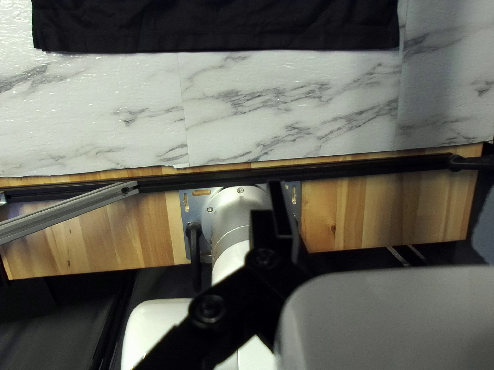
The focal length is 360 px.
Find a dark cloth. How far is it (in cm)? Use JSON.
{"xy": [79, 26], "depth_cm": 45.6}
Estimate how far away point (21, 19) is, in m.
0.451
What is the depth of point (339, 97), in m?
0.512
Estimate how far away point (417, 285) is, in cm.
7.6
